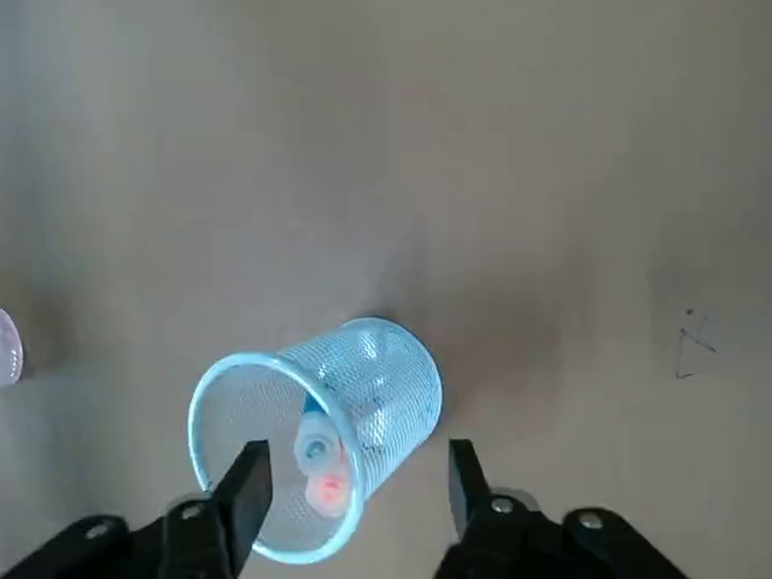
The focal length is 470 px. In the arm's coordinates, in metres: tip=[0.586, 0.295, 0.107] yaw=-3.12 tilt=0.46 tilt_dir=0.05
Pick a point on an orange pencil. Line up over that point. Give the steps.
Orange pencil: pixel (325, 491)
Spot straight below the gripper: (459, 371)
Error right in the picture: about -0.030 m
Error up in the picture: about -0.031 m
Picture right, in the arm's axes = (cos(yaw), sin(yaw)) = (cos(-3.12), sin(-3.12)) = (-1.000, -0.022)
Picture up, in the arm's axes = (-sin(yaw), cos(yaw)) = (0.022, -1.000)
Move = error right * picture right + error up * picture up = -0.030 * (-1.000, -0.022) + (-0.031) * (0.022, -1.000) = (0.029, 0.032) m
New position = tip + move = (0.586, 0.295) + (0.029, 0.032) = (0.615, 0.327) m
Length of the move = sqrt(0.029^2 + 0.032^2) = 0.043 m
Already lined up (within 0.02 m)? 0.043 >= 0.02, so no
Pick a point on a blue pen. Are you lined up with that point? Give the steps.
Blue pen: pixel (314, 448)
Spot straight below the gripper: (459, 371)
Error right in the picture: about -0.033 m
Error up in the picture: about -0.012 m
Picture right, in the arm's axes = (cos(yaw), sin(yaw)) = (cos(-3.12), sin(-3.12)) = (-1.000, -0.022)
Picture up, in the arm's axes = (-sin(yaw), cos(yaw)) = (0.022, -1.000)
Move = error right * picture right + error up * picture up = -0.033 * (-1.000, -0.022) + (-0.012) * (0.022, -1.000) = (0.033, 0.013) m
New position = tip + move = (0.586, 0.295) + (0.033, 0.013) = (0.619, 0.308) m
Length of the move = sqrt(0.033^2 + 0.013^2) = 0.035 m
Lined up (within 0.02 m)? 0.035 >= 0.02, so no
